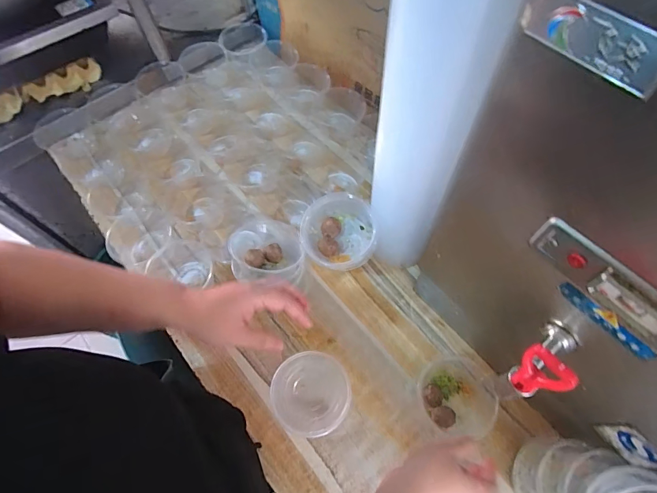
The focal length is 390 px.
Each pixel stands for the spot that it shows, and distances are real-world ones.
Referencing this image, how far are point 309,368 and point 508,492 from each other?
310mm

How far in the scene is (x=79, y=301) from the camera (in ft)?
1.238

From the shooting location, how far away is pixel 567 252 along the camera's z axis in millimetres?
316

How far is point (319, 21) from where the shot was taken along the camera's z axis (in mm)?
749

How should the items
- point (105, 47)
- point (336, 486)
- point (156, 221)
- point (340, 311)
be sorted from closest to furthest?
point (336, 486) < point (340, 311) < point (156, 221) < point (105, 47)

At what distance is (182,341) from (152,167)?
0.373m

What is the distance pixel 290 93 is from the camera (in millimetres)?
855

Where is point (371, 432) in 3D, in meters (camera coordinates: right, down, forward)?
(0.063, 0.272, 0.565)

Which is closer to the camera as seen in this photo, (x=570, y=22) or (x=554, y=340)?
(x=570, y=22)

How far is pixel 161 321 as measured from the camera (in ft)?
1.336

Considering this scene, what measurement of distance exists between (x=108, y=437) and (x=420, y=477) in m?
0.340

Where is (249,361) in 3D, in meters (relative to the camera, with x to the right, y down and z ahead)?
(-0.126, 0.183, 0.612)

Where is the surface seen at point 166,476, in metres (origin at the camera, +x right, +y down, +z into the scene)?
(-0.177, 0.252, 0.422)

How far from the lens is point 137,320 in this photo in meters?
0.403

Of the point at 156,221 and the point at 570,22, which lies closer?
the point at 570,22

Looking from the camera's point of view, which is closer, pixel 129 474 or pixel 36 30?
pixel 129 474

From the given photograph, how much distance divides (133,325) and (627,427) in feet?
1.743

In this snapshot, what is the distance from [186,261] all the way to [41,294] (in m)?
0.344

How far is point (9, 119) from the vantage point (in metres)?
0.777

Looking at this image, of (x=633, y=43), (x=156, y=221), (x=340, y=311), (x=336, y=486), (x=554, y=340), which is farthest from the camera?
(x=156, y=221)

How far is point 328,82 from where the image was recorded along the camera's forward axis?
798mm

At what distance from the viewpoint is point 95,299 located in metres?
0.382

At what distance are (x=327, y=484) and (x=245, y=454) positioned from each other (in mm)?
154
